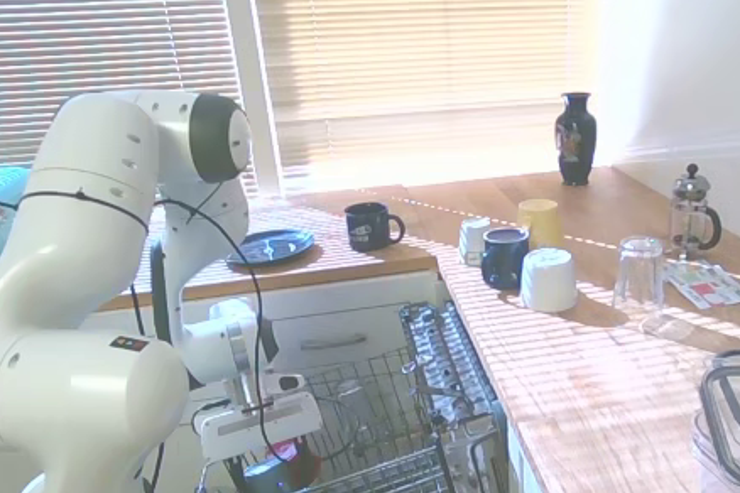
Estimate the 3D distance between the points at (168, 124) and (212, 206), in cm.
16.2
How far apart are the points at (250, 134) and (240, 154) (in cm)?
3.0
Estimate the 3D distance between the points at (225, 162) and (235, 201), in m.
0.155
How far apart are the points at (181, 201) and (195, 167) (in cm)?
13.4
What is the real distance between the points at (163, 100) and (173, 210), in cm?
18.0
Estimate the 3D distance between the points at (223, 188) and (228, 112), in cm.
15.3
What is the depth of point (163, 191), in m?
0.868
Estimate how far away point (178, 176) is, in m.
0.754
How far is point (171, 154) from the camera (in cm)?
73.1
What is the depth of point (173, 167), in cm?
74.2
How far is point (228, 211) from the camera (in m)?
0.886
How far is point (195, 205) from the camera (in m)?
0.860
